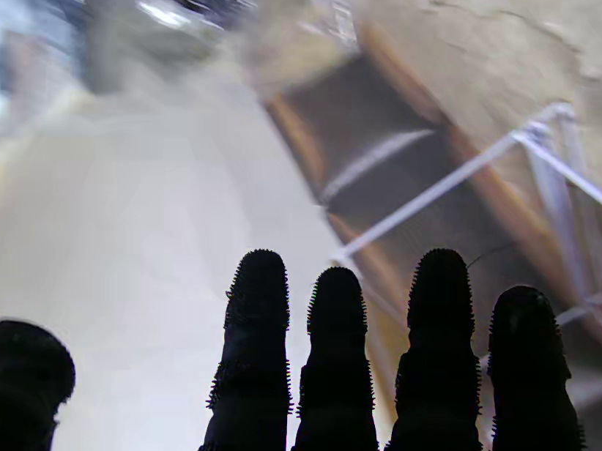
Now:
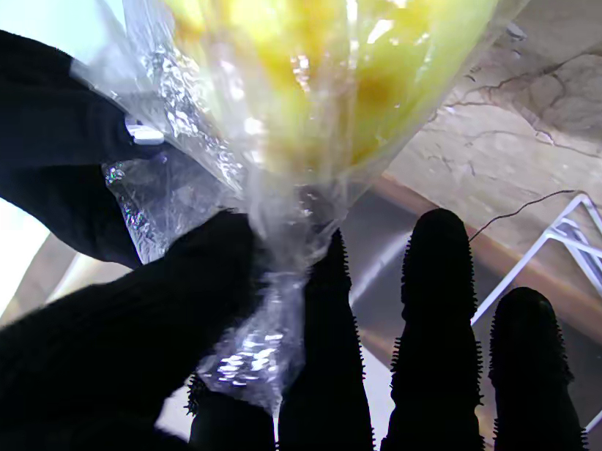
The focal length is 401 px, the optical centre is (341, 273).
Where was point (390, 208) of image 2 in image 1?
[399, 104]
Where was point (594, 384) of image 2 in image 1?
hidden
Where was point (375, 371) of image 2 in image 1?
[337, 258]
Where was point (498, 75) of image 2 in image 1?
out of view
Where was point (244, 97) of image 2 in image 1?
out of view
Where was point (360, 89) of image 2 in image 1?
out of view
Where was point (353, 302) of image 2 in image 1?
[335, 189]
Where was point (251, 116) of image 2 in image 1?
out of view
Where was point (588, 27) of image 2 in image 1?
out of view
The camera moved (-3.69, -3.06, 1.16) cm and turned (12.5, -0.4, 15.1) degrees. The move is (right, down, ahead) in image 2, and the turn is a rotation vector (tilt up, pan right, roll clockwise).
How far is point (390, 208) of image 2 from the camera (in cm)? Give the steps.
Match in image 1: (399, 104)
Lens distortion: small
Corrected for the turn = (399, 104) rotated by (-12.5, 0.4, -15.1) degrees = (366, 190)
Parallax in x = 366 - 390 = -24 px
Pixels from centre = 366 - 341 = 25 px
Depth = (focal length · move right - pixels from centre · move ahead) / parallax = (401 · (-3.69) - 25 · 1.16) / (-24) = (-1479.69 - 29) / (-24) = -1508.69 / (-24) = 62.9 cm
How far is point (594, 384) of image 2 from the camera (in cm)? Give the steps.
Match in image 1: hidden, so can't triangulate
Estimated depth ≈ 43.2 cm
